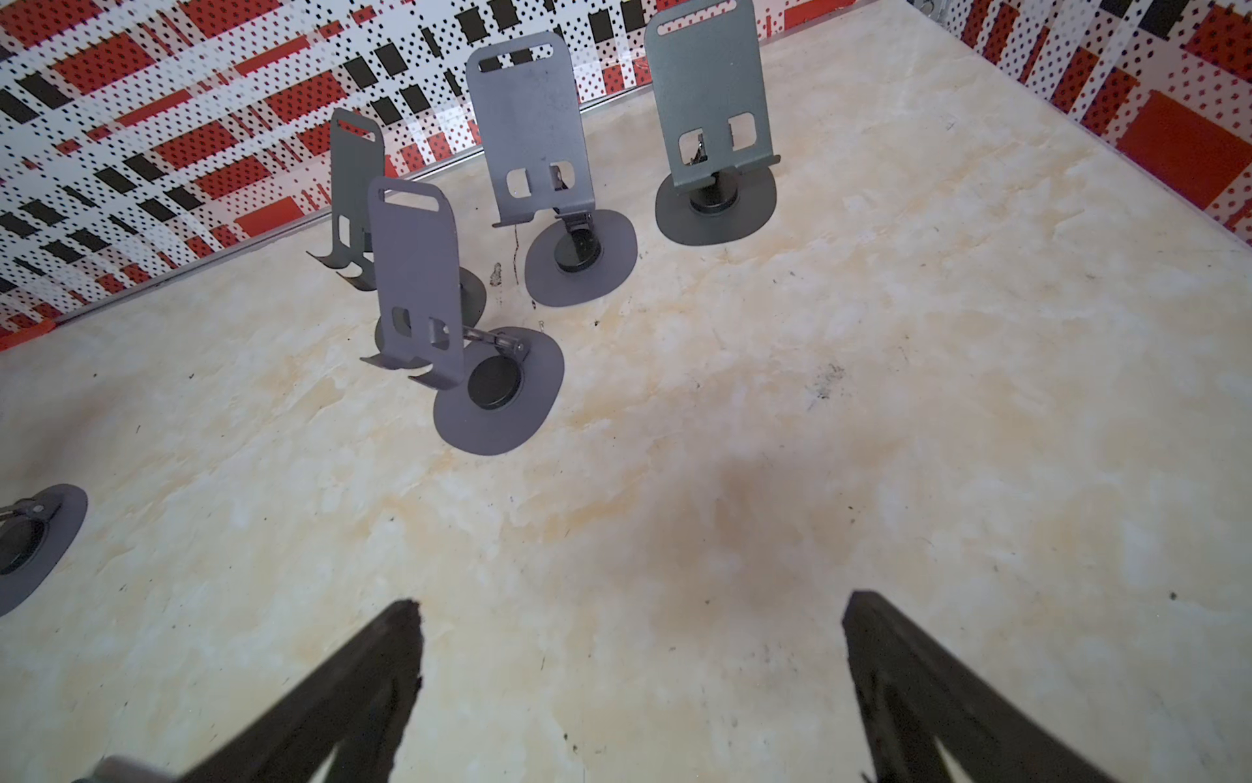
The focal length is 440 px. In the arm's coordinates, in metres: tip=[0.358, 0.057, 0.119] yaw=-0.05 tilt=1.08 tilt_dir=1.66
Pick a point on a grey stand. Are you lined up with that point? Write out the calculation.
Grey stand: at (719, 50)
Where the gripper would land, going straight down: (694, 664)
Offset right in the image ≈ 0.048 m
Offset up in the image ≈ 0.252 m
Image right, in the arm's axes = (cos(yaw), sin(yaw)) = (cos(-0.05), sin(-0.05)) = (0.999, -0.050)
Image up, in the arm's axes = (-sin(yaw), cos(yaw)) = (0.050, 0.999)
Move = offset right * image right + offset up * image up = 0.048 * (0.999, -0.050) + 0.252 * (0.050, 0.999) = (0.061, 0.249) m
Target = tip + move = (0.358, 0.057) + (0.061, 0.249) = (0.419, 0.306) m
Length of the move = sqrt(0.061^2 + 0.249^2) = 0.256 m
Lined up (within 0.02 m)? 0.256 >= 0.02, so no
